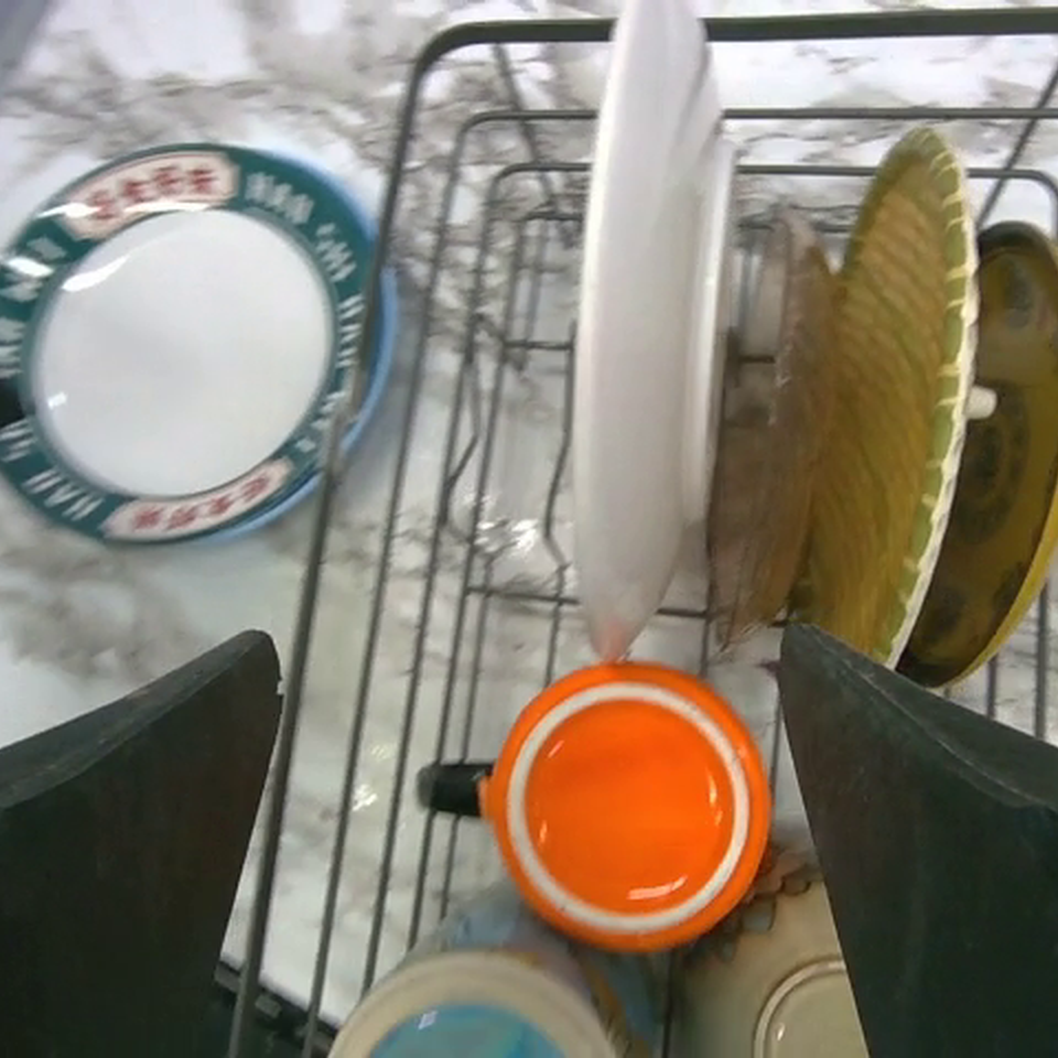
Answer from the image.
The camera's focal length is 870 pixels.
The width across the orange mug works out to 8.1 cm.
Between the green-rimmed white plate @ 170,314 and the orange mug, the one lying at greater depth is the green-rimmed white plate.
